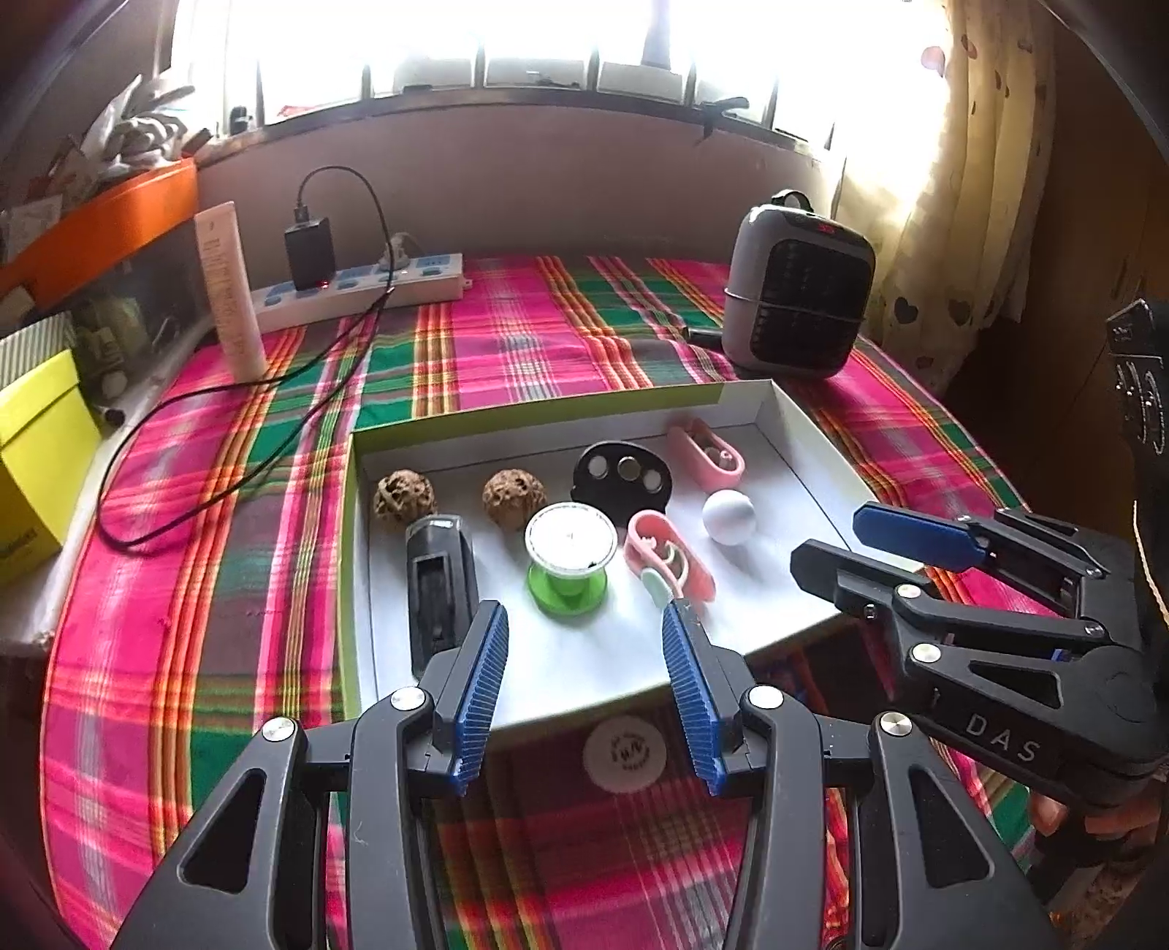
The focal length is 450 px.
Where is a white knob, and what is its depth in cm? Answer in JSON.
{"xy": [729, 516], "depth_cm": 19.8}
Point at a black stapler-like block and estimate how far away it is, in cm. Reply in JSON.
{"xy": [437, 585], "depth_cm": 15.9}
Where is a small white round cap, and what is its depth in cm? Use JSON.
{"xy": [625, 753], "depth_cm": 12.8}
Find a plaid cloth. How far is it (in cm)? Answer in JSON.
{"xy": [220, 585], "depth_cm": 16.6}
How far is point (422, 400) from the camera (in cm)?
26.8
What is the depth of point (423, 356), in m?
0.301
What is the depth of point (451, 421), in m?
0.208
